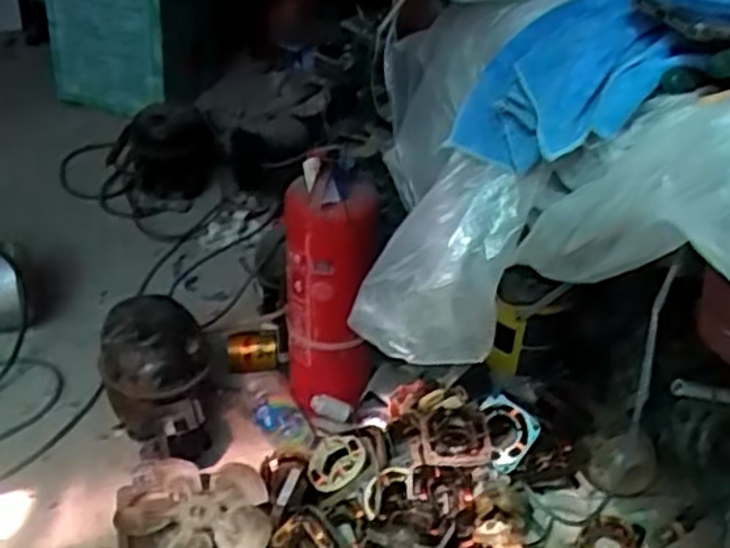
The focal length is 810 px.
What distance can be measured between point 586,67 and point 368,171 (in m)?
0.970

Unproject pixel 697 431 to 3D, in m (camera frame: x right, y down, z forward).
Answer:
(0.458, 0.217, 1.094)

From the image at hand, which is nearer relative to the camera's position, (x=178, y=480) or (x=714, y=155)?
(x=714, y=155)

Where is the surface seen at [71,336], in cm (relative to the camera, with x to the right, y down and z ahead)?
(-47.7, 10.1, 132.9)

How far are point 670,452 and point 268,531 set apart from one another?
1.947 feet

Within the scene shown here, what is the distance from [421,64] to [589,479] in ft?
1.992

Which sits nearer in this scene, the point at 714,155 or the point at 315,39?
the point at 714,155

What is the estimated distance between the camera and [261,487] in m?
1.045

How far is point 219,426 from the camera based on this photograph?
119.6 centimetres

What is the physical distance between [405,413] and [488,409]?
0.132m

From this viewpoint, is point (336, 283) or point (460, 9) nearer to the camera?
point (460, 9)

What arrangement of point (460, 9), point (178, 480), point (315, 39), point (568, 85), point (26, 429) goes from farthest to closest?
point (315, 39) > point (26, 429) > point (178, 480) > point (460, 9) > point (568, 85)

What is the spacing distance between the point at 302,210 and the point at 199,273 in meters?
0.537

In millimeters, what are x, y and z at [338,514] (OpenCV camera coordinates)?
(-32, 300, 1007)

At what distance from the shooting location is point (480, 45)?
0.733m

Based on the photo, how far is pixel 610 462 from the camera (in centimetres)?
108.6

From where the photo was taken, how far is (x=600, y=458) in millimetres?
1095

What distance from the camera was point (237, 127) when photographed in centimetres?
162.5

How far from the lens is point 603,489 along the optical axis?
43.15 inches

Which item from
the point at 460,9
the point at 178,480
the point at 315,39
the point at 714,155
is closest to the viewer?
the point at 714,155

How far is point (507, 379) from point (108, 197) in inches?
36.55

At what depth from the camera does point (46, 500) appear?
1066 millimetres

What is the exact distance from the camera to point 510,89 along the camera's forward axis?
63.7 centimetres
